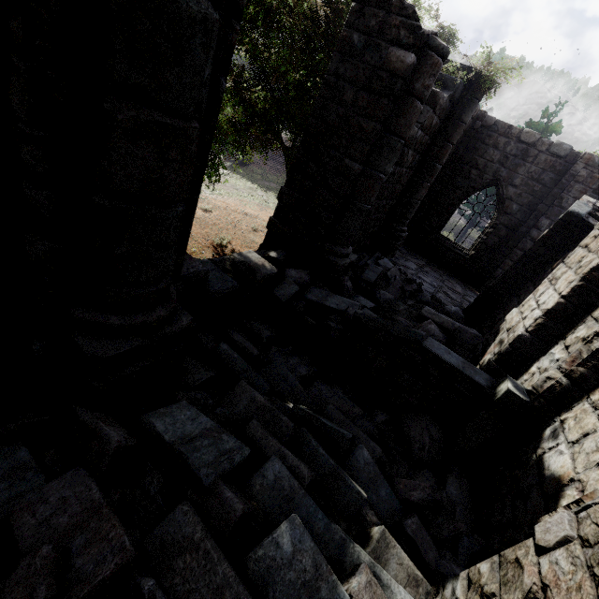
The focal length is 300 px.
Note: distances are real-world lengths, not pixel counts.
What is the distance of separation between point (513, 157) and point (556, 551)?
14.4m

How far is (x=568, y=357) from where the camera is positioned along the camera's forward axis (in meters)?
3.75

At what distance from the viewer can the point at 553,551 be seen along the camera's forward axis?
1.84m

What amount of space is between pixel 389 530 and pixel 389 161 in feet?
18.0

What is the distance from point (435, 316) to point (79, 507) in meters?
6.53

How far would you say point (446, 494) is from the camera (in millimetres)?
3977

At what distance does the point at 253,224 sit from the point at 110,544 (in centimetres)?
1080

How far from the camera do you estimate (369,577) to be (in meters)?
2.10

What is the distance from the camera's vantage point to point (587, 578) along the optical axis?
1575 mm

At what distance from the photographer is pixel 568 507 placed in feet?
8.01

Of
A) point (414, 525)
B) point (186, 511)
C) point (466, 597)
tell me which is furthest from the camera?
point (414, 525)

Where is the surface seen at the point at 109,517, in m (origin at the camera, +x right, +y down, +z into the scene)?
(-1.20, 1.38, 1.90)

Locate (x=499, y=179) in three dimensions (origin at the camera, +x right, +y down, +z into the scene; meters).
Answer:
(8.32, -5.01, 12.47)

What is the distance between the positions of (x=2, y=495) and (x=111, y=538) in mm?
926

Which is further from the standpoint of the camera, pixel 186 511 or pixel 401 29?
pixel 401 29

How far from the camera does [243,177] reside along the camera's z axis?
671 inches

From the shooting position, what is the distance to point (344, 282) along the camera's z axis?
6.61 metres

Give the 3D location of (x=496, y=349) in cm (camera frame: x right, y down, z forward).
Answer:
(340, 86, 517)

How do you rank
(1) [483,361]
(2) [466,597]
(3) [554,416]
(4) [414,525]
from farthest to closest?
(1) [483,361] → (3) [554,416] → (4) [414,525] → (2) [466,597]

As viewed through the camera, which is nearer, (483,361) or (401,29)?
(401,29)

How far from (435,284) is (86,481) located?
38.9ft

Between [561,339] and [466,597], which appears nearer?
[466,597]

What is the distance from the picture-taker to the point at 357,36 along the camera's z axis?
15.6 ft
